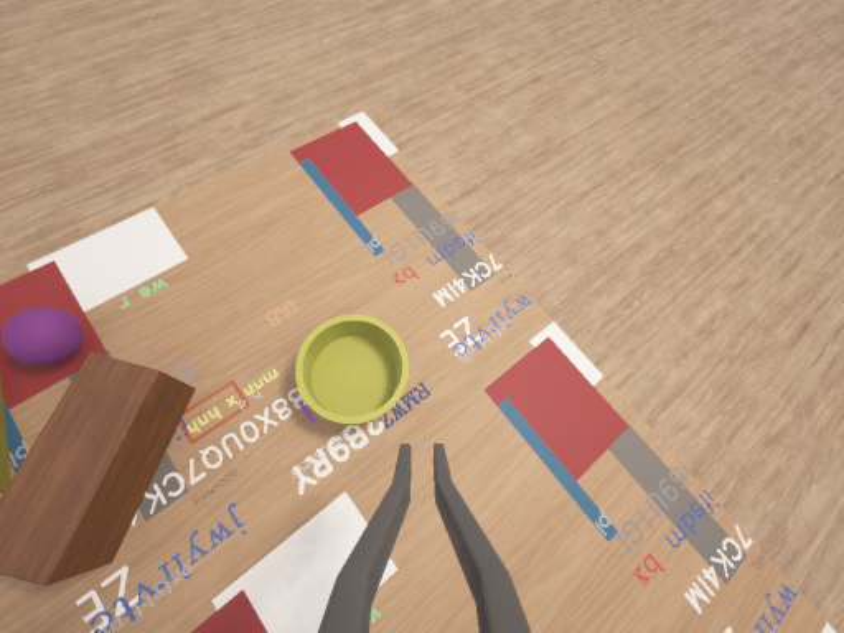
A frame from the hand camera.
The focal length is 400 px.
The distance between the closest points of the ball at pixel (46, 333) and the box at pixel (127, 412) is 1.5 inches.
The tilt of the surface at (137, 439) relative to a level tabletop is 90°.
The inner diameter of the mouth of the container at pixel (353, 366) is 2.7 inches.
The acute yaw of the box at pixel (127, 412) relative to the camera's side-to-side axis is 76°.
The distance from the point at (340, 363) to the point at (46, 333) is 7.3 inches.
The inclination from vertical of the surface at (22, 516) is 90°.
